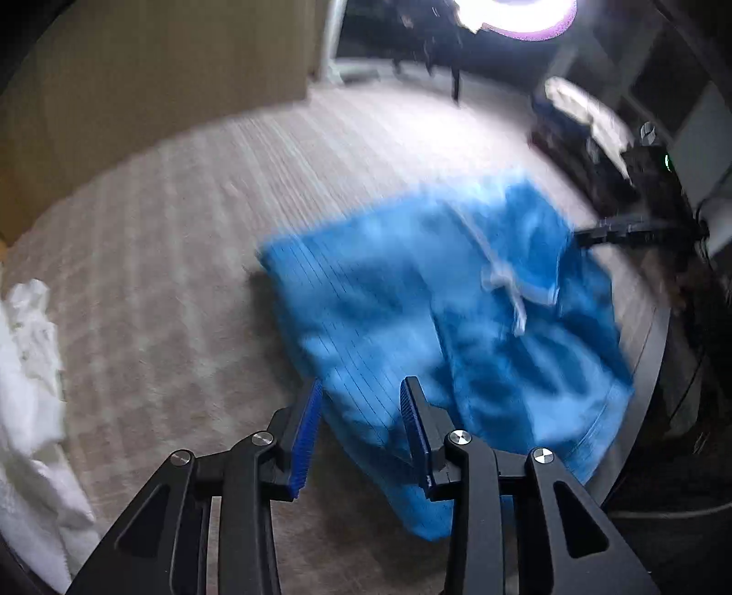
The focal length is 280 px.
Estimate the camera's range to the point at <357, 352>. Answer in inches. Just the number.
6

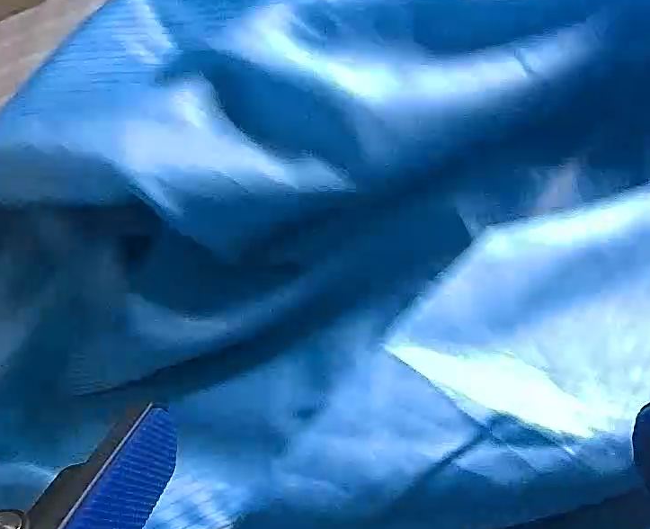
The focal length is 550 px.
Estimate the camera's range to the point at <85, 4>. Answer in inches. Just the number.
14

